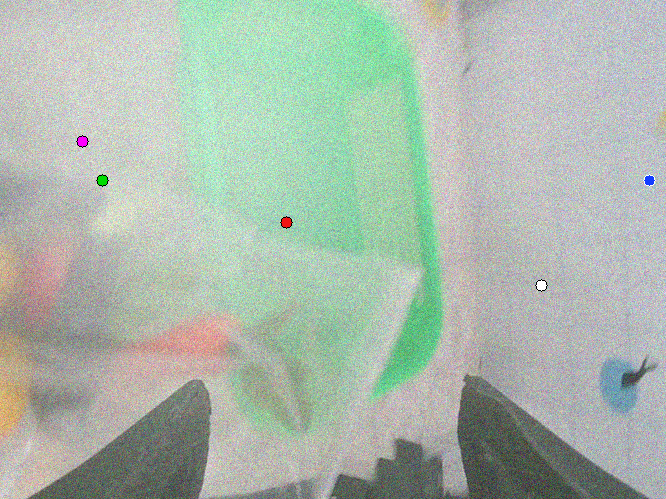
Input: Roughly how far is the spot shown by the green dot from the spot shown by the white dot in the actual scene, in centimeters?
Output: 66.7 cm.
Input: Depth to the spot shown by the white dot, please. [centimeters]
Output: 72.0 cm.
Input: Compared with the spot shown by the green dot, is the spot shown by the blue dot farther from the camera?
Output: Yep.
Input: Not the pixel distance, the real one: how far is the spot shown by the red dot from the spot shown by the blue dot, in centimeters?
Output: 53.0 cm.
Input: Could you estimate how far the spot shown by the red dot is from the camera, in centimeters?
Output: 45.2 cm.
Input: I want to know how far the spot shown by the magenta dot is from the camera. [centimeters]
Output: 32.6 cm.
